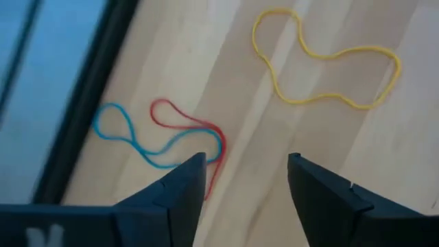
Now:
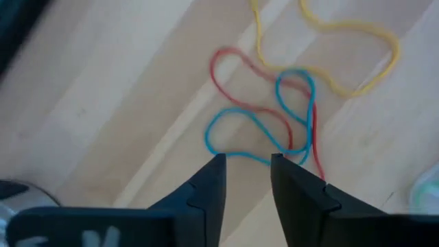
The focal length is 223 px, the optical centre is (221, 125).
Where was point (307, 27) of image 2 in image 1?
[312, 62]
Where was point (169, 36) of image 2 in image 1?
[199, 101]
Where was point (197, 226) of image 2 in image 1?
on the gripper
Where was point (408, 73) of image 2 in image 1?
[415, 75]
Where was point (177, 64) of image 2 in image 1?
[212, 122]
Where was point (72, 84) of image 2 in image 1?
[129, 161]
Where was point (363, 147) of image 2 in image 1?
[397, 150]
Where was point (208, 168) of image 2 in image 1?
on the gripper
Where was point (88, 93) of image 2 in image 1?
[144, 166]
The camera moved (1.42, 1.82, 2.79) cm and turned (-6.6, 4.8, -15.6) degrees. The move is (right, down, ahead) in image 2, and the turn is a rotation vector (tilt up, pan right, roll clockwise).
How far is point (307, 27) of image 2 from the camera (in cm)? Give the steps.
In image 1: (312, 62)
Lens distortion: small
With the camera's turn undone = (312, 62) rotated by (6.6, -4.8, 15.6) degrees = (311, 61)
Disparity in y = 61 − 27 = 34 px
Pixels from centre = 61 − 125 = -64 px
Depth = (focal length × move down − pixels from centre × move ahead) ÷ disparity = (223 × 1.82 − (-64) × 2.79) ÷ 34 = (405.86 − (-178.56)) ÷ 34 = 584.42 ÷ 34 = 17.2 cm
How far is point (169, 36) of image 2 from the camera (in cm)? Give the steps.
In image 1: (199, 101)
Lens distortion: small
With the camera's turn undone = (199, 101) rotated by (6.6, -4.8, 15.6) degrees = (191, 67)
Disparity in y = 67 − 36 = 31 px
Pixels from centre = 67 − 125 = -58 px
Depth = (focal length × move down − pixels from centre × move ahead) ÷ disparity = (223 × 1.82 − (-58) × 2.79) ÷ 31 = (405.86 − (-161.82)) ÷ 31 = 567.68 ÷ 31 = 18.3 cm
